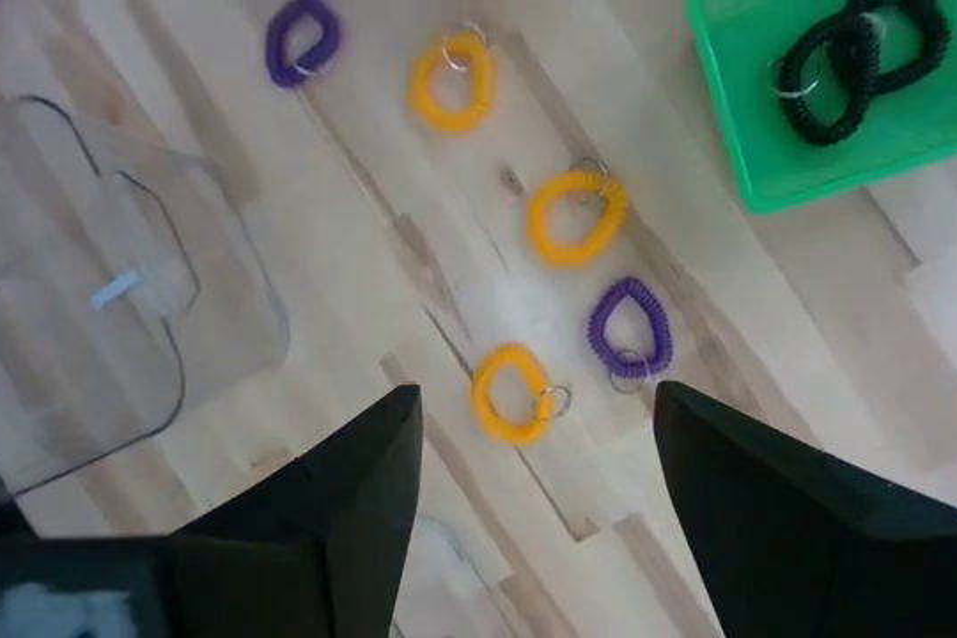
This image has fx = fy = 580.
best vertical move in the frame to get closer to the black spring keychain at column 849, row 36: up
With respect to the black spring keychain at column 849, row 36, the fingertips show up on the left side of the frame.
